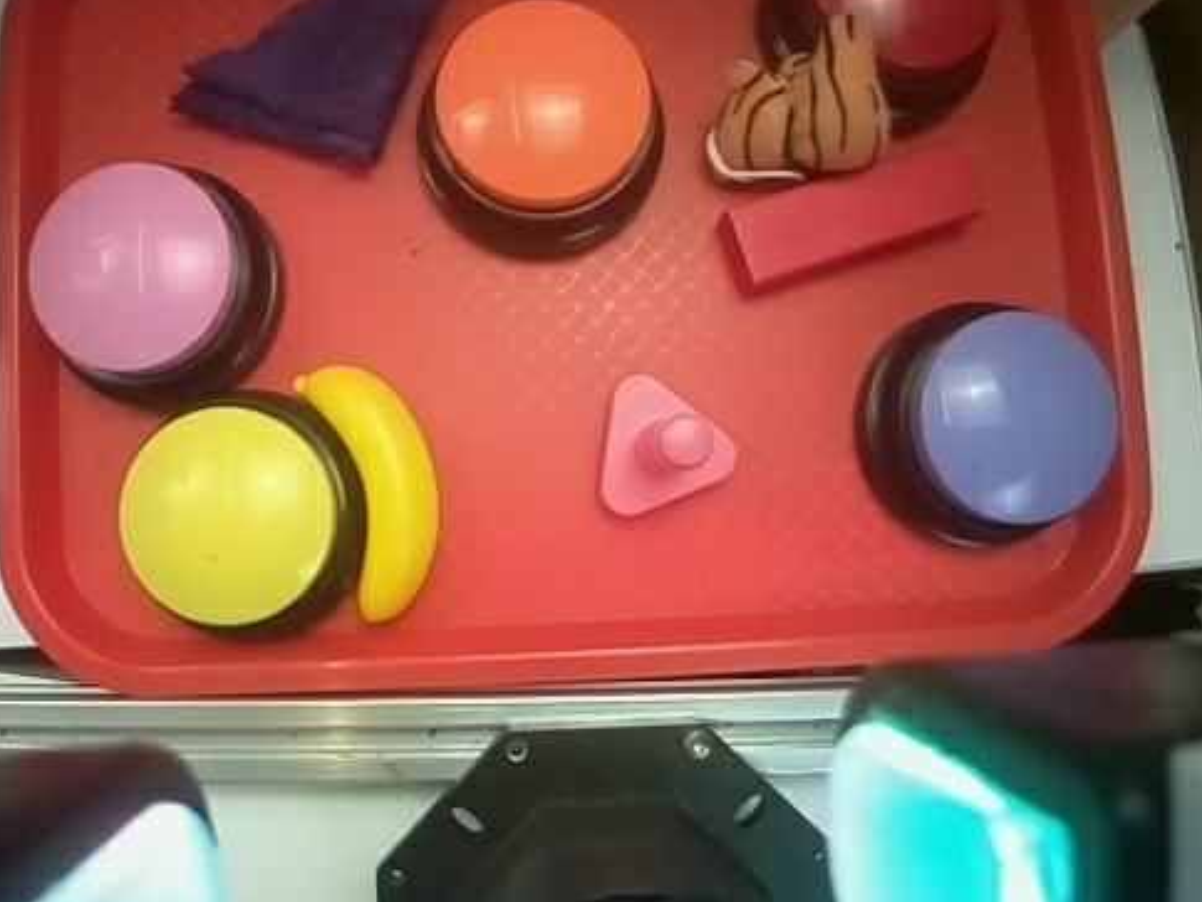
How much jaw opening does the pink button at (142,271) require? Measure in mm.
74 millimetres

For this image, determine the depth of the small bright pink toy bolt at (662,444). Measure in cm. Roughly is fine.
24 centimetres

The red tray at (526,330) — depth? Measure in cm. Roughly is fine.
29 centimetres

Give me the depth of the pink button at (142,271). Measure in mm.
260 millimetres

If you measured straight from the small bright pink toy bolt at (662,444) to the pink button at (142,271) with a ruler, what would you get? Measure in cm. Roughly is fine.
18 centimetres

